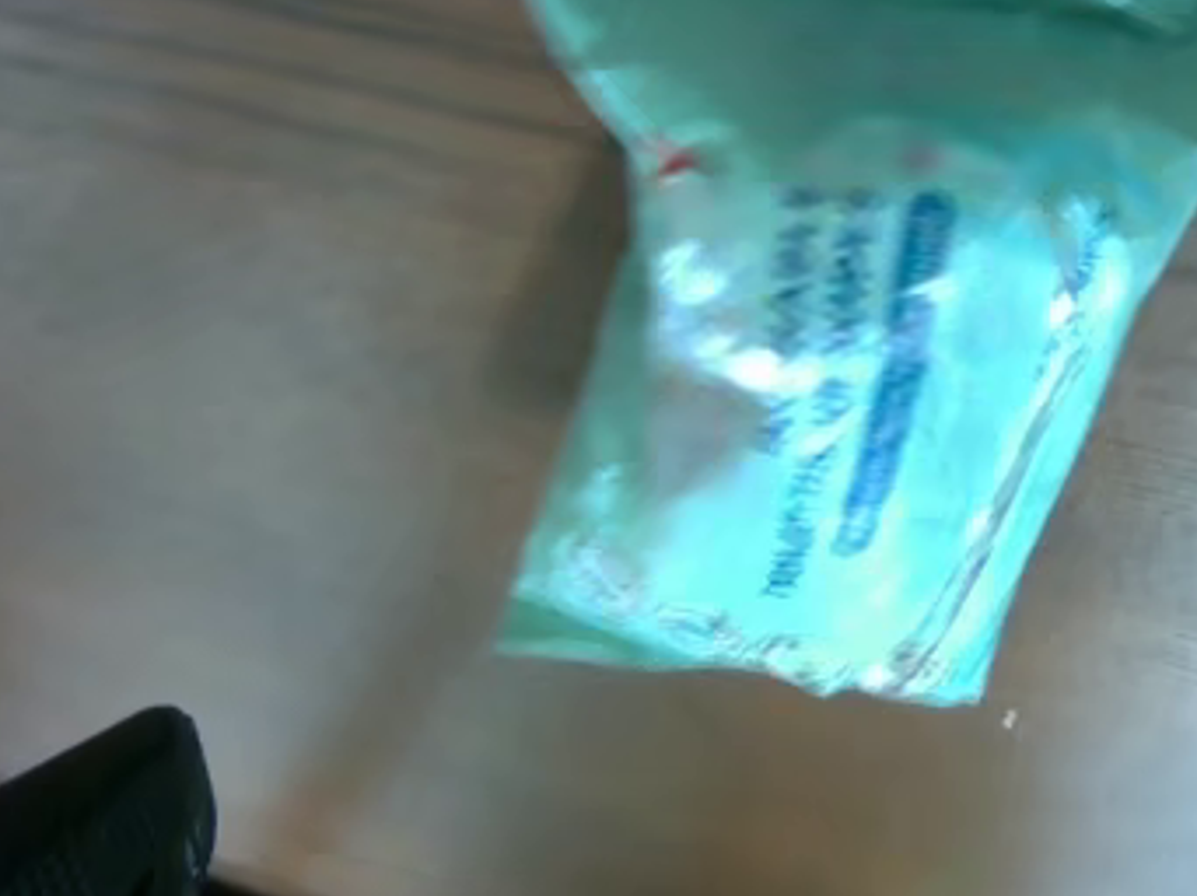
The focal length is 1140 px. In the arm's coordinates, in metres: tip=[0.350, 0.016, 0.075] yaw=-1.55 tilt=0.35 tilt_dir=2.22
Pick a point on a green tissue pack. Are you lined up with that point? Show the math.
Green tissue pack: at (922, 99)
Spot straight below the gripper: (867, 469)
Error right in the picture ≈ 0.000 m
Error up in the picture ≈ 0.038 m
Picture right, in the arm's axes = (cos(yaw), sin(yaw)) = (cos(-1.55), sin(-1.55)) = (0.021, -1.000)
Picture up, in the arm's axes = (-sin(yaw), cos(yaw)) = (1.000, 0.021)
Move = error right * picture right + error up * picture up = 0.000 * (0.021, -1.000) + 0.038 * (1.000, 0.021) = (0.038, 0.001) m
New position = tip + move = (0.350, 0.016) + (0.038, 0.001) = (0.388, 0.017) m
Length of the move = sqrt(0.038^2 + 0.001^2) = 0.038 m
Lined up (within 0.02 m)? 0.038 >= 0.02, so no
